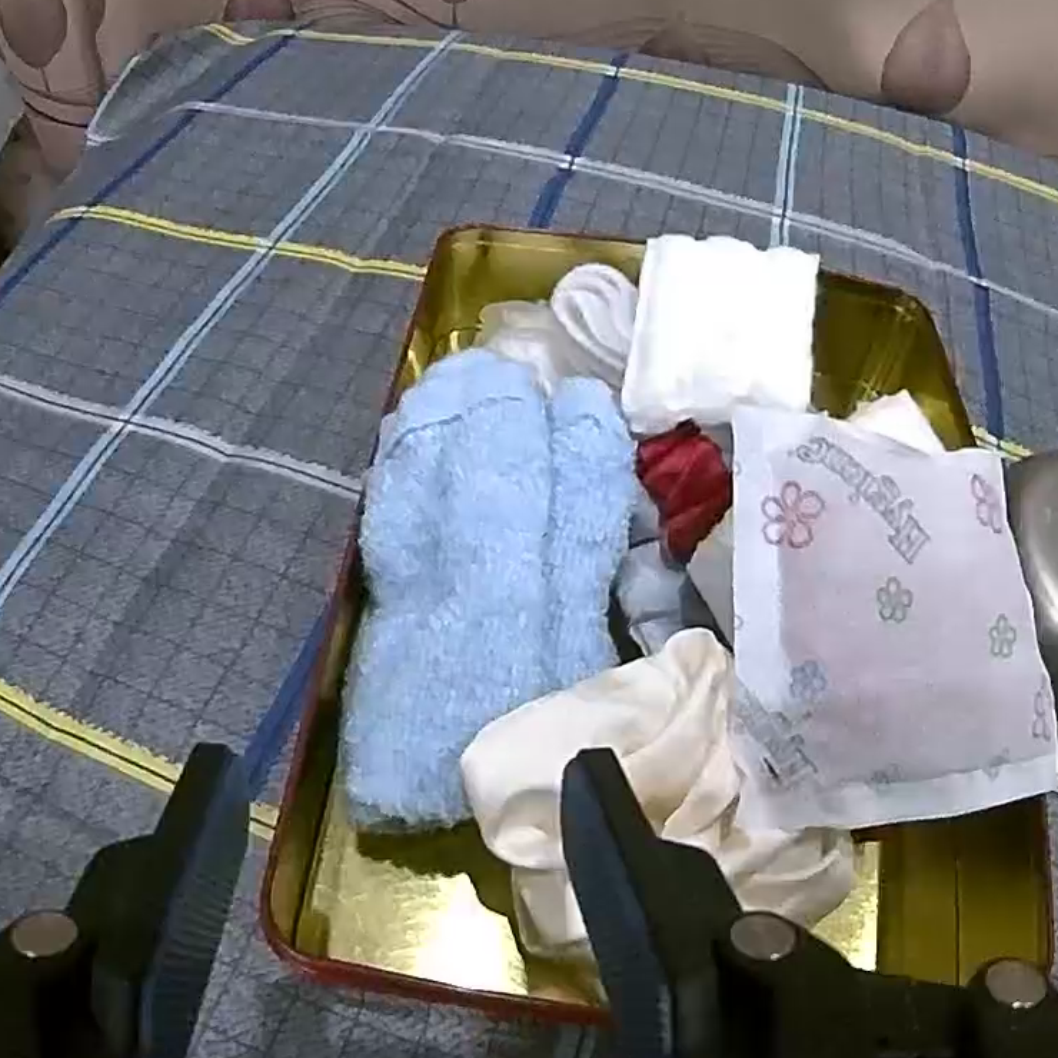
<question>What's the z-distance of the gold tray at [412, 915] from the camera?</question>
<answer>About 20.2 centimeters</answer>
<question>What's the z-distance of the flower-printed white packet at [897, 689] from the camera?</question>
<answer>About 15.3 centimeters</answer>
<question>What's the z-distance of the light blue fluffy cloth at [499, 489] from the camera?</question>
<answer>About 19.0 centimeters</answer>
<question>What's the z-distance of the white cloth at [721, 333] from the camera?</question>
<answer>About 19.6 centimeters</answer>
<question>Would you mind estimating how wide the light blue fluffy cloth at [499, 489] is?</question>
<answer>About 5.6 centimeters</answer>
